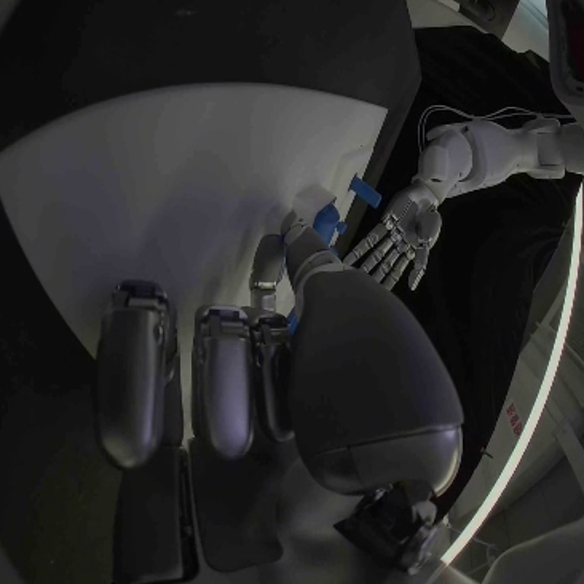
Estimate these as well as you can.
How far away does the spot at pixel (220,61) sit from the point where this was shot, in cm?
Measured from the camera, the spot at pixel (220,61) is 5.5 centimetres away.
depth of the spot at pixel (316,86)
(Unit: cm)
The distance from the camera to the spot at pixel (316,86) is 10.9 centimetres.
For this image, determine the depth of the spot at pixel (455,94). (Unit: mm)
Measured from the camera, the spot at pixel (455,94) is 794 millimetres away.
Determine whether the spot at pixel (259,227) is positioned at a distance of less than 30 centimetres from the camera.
Yes.
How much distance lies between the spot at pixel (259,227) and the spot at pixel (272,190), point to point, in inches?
A string stretched from the spot at pixel (259,227) to the spot at pixel (272,190) would measure 0.8 inches.
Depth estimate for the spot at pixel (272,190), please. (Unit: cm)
From where the picture was taken, the spot at pixel (272,190) is about 12.9 centimetres away.
